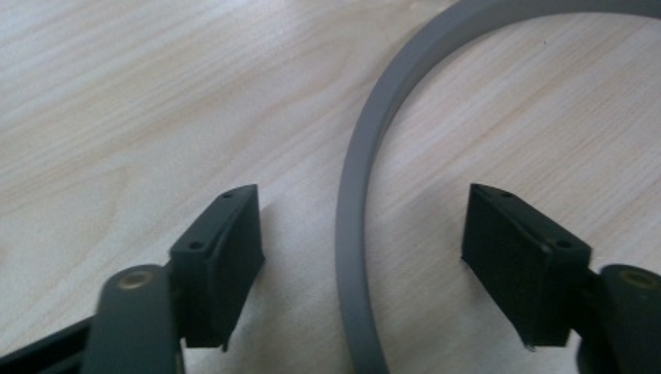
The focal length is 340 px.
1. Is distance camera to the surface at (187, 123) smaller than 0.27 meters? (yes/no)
yes
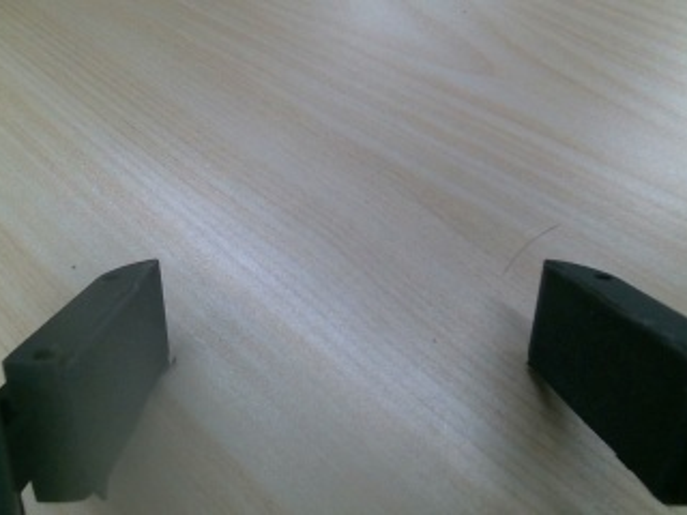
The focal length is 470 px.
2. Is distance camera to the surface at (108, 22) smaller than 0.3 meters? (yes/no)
yes
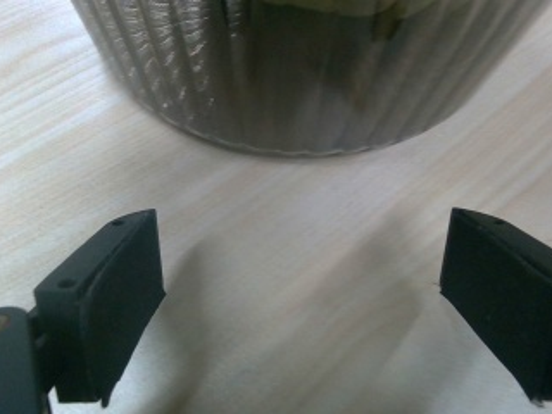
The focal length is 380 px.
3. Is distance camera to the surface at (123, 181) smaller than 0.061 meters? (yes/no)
no
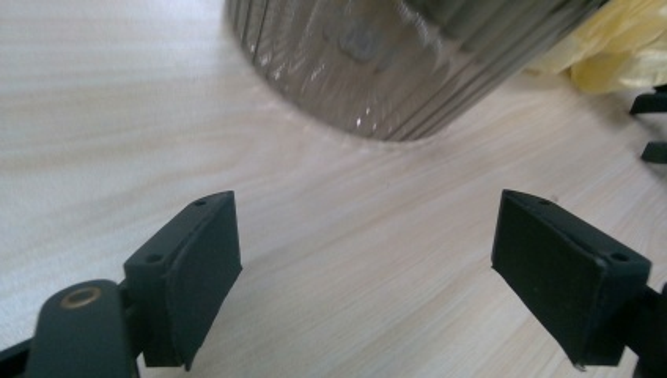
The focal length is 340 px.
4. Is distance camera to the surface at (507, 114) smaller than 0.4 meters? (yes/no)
yes
